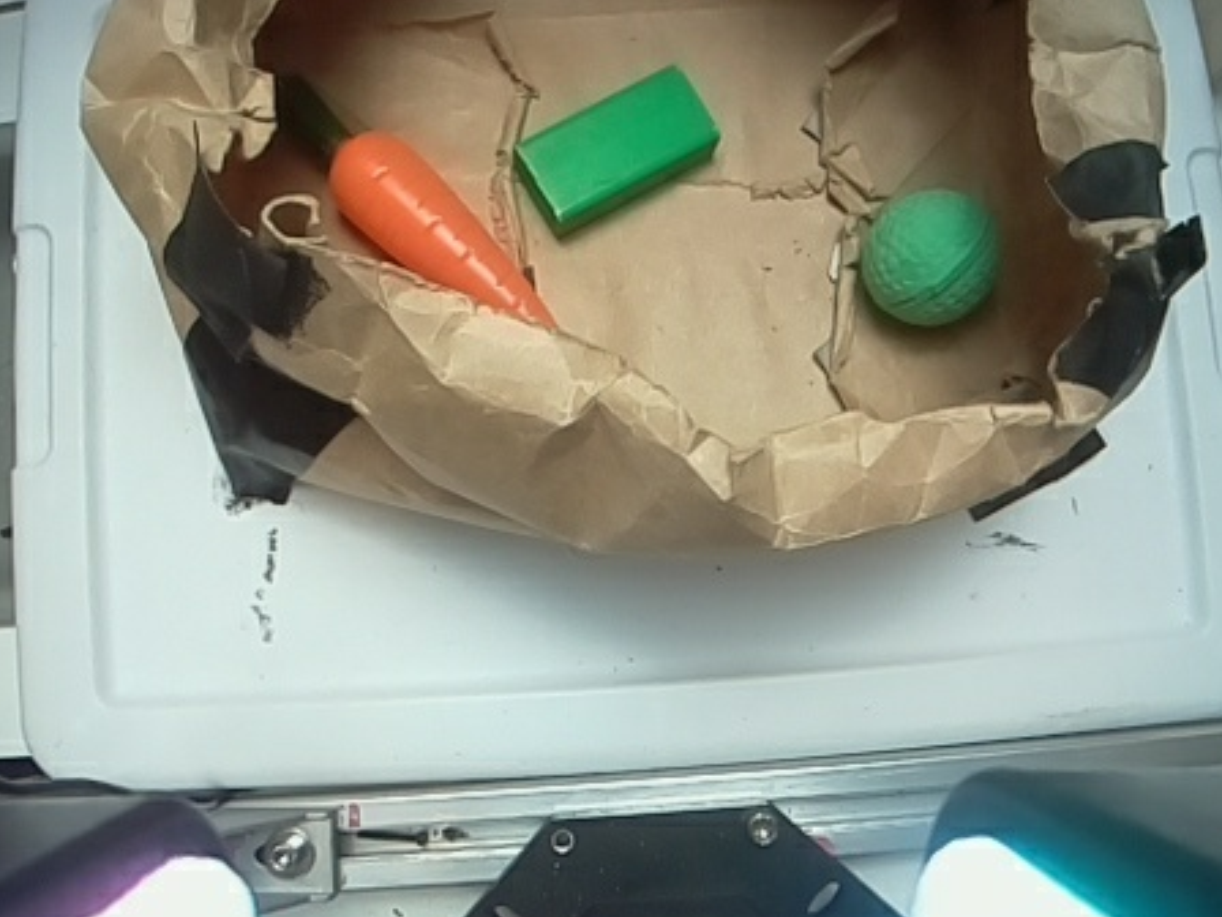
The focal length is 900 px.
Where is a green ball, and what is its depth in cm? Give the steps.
Location: (931, 260)
Endpoints: (863, 259), (999, 259)
Apparent size = 999 - 863 = 136 px
Real size ≈ 4.0 cm
Depth = focal length · real size / apparent size = 900 · 4.0 / 136 = 26.5 cm
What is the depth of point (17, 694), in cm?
29.6
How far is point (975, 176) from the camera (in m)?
0.288
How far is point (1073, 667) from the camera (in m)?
0.290
